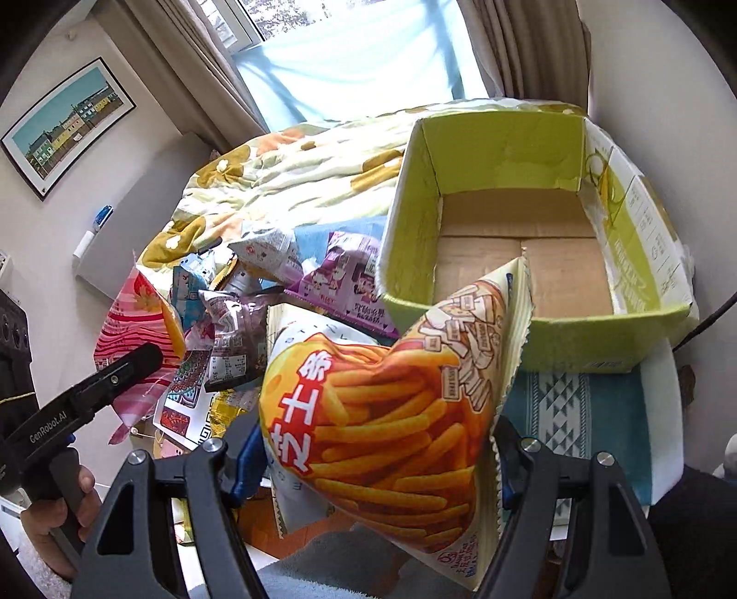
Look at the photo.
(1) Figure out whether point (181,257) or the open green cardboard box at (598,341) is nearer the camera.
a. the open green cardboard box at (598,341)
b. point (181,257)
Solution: a
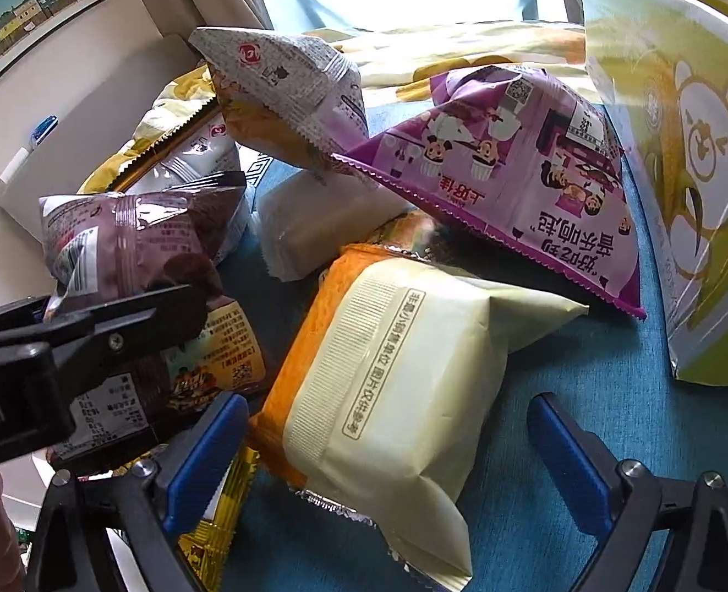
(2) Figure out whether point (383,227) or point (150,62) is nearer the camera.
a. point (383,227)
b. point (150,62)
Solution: a
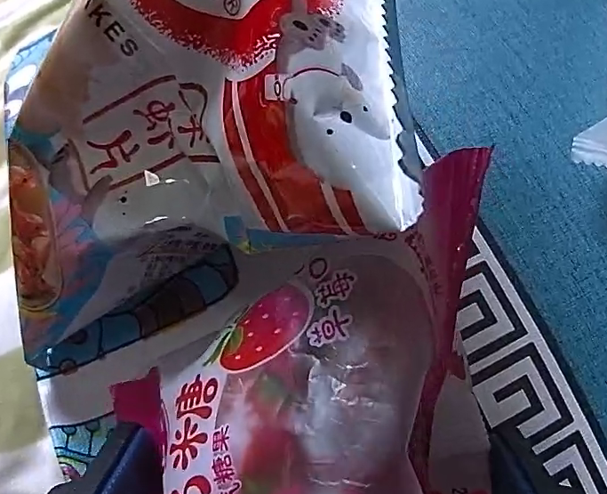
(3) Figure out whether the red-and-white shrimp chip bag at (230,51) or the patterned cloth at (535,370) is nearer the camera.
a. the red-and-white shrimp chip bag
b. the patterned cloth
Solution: a
